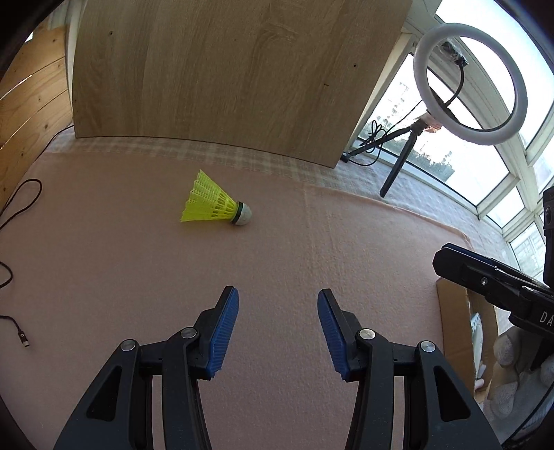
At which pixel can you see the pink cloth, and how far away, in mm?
(139,242), 204 mm

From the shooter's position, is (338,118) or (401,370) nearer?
(401,370)

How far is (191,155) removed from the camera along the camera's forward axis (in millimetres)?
305

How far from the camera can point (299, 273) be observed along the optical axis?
248 mm

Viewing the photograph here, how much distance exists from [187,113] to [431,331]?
541 millimetres

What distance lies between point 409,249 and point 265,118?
34.5cm

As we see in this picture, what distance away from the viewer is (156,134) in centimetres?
30.3

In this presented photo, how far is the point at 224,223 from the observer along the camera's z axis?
254 millimetres

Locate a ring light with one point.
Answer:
[471, 82]

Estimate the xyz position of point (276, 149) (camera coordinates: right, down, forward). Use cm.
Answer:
(-0.3, -15.7, 36.3)

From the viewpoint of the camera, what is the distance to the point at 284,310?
217mm

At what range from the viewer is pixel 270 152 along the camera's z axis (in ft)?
1.206

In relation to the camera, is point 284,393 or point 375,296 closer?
point 284,393

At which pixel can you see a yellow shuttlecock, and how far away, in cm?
(215,204), 22.1 cm

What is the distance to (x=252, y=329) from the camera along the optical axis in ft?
0.642

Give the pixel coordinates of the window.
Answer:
(485, 172)

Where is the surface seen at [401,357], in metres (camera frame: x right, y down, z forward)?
(0.047, 0.046, 0.062)

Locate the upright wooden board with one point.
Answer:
(225, 75)

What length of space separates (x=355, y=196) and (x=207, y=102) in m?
0.306

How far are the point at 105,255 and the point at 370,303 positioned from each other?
33.0 cm

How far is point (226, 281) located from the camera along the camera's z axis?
21.5 cm
